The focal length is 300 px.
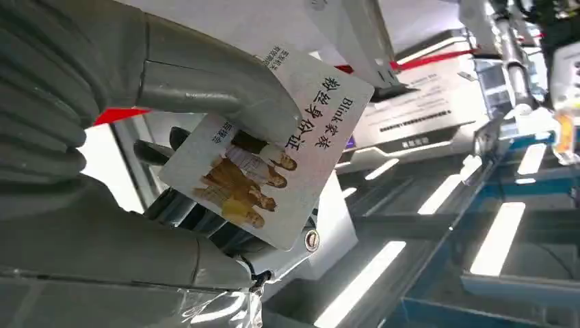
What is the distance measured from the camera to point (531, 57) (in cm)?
171.0
